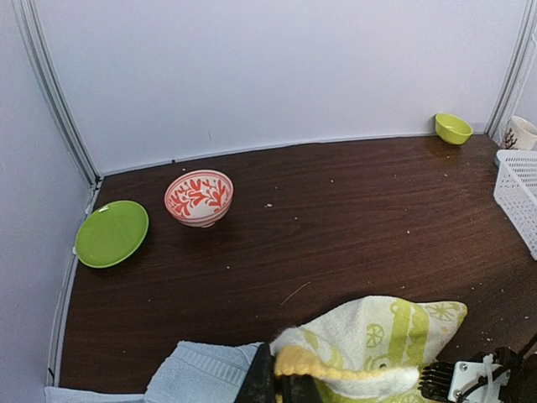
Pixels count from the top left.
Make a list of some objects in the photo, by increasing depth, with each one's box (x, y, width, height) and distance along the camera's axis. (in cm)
1. light blue towel: [143, 342, 117, 61]; 26.2 cm
2. green plate: [76, 201, 73, 68]; 45.4 cm
3. red and white bowl: [164, 170, 69, 58]; 49.0 cm
4. small green bowl: [435, 113, 38, 32]; 67.3 cm

